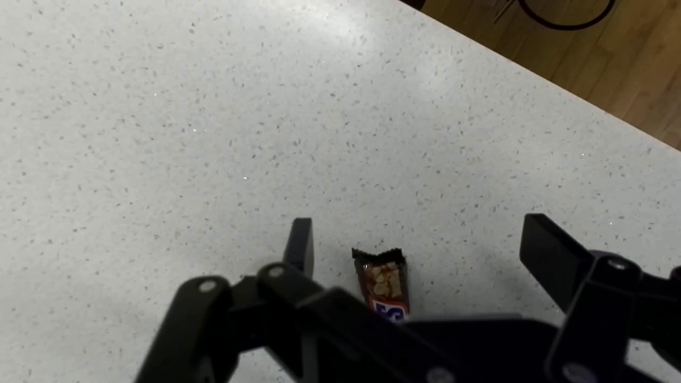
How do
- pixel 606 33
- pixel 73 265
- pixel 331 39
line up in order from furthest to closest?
pixel 606 33 → pixel 73 265 → pixel 331 39

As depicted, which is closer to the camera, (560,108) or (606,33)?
(560,108)

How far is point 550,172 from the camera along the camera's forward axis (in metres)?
0.259

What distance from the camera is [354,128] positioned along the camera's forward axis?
0.849 ft

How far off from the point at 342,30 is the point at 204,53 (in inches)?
3.63

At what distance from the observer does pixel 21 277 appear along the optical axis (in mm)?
277

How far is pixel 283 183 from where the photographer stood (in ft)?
0.867

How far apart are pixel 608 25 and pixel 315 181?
1.207 metres

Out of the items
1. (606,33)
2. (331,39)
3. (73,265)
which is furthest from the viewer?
(606,33)

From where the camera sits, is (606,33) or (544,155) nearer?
(544,155)

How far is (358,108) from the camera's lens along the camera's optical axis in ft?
0.844

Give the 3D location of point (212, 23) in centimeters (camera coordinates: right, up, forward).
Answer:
(-8.6, 10.7, 25.4)

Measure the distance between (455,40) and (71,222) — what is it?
28.9 cm

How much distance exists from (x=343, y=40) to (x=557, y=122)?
0.492 feet

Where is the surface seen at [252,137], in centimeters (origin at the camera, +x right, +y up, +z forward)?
(-6.1, 3.3, 26.1)

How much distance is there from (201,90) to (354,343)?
0.226 metres

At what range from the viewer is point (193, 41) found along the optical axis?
0.255m

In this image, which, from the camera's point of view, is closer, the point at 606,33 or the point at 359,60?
the point at 359,60

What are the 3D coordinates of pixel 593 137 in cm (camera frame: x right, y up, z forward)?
(16.4, 3.3, 25.5)

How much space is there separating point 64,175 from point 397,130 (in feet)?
0.755

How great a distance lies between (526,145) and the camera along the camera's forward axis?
0.844ft

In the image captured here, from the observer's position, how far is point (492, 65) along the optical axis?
0.827 feet

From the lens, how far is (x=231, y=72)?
0.843ft
